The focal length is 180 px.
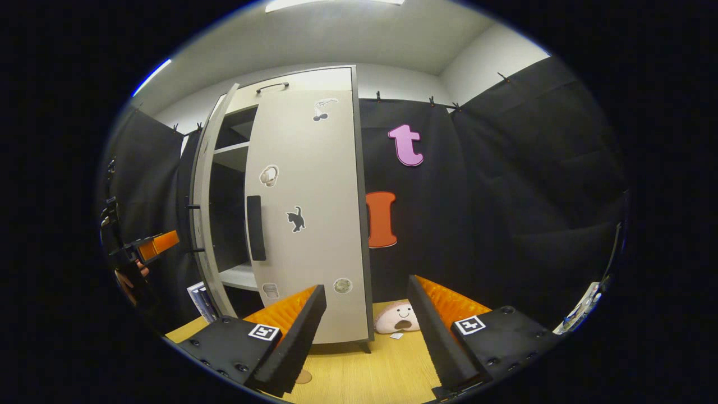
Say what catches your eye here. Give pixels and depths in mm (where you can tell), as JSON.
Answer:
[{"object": "wooden table", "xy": [359, 370]}, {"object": "pale plush toy", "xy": [395, 317], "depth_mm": 640}]

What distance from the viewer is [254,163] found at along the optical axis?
1.246ft

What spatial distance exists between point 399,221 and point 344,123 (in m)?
0.647

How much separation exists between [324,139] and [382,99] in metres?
0.846

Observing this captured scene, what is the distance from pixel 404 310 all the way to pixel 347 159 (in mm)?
715

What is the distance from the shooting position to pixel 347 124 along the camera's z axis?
1.346 feet

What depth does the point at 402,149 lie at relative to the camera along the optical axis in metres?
0.916

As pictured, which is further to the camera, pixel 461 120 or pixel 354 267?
pixel 461 120

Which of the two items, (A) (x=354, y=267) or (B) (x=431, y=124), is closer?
(A) (x=354, y=267)

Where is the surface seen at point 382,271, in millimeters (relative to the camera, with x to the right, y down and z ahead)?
(121, 405, 915)

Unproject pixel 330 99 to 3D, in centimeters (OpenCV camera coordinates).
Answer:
(-8.2, -33.3, 40.7)

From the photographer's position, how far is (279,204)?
39.2cm

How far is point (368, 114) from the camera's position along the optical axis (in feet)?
3.058

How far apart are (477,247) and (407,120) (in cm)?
94.3

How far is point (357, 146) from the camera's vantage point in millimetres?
412

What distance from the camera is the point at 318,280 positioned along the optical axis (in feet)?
1.311

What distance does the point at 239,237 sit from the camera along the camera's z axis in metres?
0.622

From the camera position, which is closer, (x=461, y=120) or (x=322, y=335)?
(x=322, y=335)
